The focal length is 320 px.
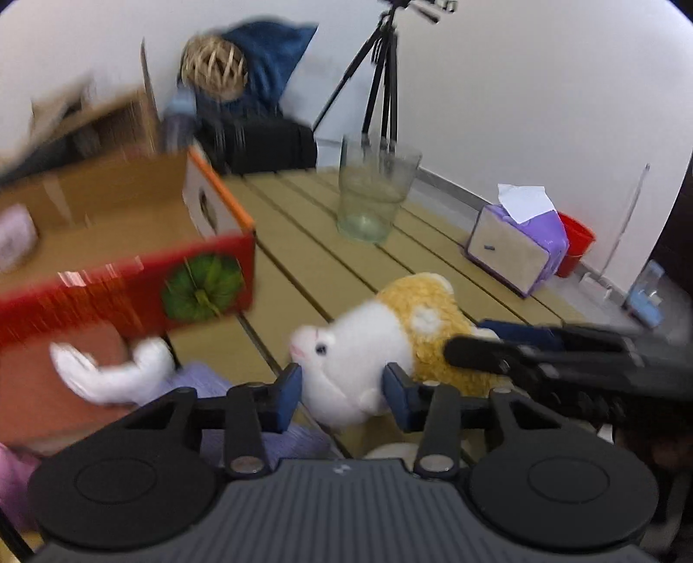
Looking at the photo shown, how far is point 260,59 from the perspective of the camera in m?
0.65

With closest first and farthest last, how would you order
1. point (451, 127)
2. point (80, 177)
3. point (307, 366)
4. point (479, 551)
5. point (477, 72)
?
point (479, 551), point (307, 366), point (80, 177), point (477, 72), point (451, 127)

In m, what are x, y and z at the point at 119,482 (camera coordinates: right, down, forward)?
(-0.044, 0.038, 0.044)

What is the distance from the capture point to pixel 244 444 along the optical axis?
0.07 meters

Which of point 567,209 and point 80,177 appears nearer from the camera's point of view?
point 80,177

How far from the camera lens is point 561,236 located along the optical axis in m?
0.33

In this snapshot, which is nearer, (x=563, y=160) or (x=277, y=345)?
(x=277, y=345)

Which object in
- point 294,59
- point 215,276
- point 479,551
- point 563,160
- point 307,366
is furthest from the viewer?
point 563,160

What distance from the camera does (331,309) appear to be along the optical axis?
0.851ft

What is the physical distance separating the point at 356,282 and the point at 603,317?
1866 millimetres

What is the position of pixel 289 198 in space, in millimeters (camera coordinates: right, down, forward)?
(-74, -125, 418)

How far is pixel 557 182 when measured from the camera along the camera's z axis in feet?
5.02

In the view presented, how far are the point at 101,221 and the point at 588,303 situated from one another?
209.1 cm

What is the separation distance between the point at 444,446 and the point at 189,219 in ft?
1.14

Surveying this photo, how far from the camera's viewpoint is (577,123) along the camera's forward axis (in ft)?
4.20

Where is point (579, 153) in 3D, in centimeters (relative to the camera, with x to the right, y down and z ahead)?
(134.2, -78.8, 135.4)

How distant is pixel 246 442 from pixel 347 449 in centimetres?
11.6

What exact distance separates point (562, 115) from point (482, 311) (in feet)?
6.03

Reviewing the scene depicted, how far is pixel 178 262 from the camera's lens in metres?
0.18

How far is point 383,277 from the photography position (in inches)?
12.15

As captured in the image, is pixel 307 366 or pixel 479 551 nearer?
pixel 479 551

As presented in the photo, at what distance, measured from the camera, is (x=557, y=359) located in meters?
0.12

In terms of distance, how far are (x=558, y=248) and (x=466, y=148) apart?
1889 mm
